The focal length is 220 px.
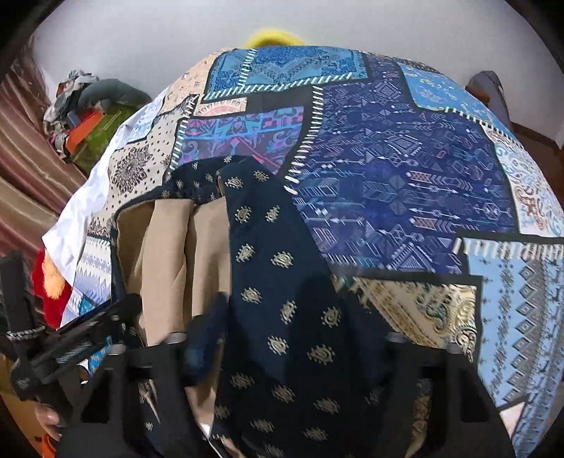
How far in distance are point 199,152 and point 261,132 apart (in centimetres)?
9.3

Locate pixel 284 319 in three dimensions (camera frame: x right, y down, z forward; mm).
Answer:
(0, 40, 102)

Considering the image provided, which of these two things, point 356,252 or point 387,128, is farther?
point 387,128

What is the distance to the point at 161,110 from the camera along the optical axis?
32.4 centimetres

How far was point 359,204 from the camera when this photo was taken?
0.462 ft

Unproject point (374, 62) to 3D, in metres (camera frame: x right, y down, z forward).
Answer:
(0.129, -0.252, 0.215)

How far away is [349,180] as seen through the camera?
15.0 centimetres

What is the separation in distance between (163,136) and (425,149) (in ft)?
1.212

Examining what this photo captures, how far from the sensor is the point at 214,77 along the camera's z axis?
0.908 feet

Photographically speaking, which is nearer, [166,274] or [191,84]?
[166,274]

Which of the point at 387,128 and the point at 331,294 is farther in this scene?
the point at 387,128

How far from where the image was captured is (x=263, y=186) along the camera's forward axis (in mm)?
147

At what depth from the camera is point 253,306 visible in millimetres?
109

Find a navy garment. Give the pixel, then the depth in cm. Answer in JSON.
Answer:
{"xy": [282, 317], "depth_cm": 10.3}

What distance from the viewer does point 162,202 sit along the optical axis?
184 millimetres

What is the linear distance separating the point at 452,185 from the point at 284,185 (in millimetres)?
138

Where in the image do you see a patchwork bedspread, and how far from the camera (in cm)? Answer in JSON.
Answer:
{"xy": [405, 183], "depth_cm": 14.0}

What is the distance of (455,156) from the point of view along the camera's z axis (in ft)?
0.448

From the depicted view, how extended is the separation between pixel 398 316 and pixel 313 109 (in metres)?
0.244
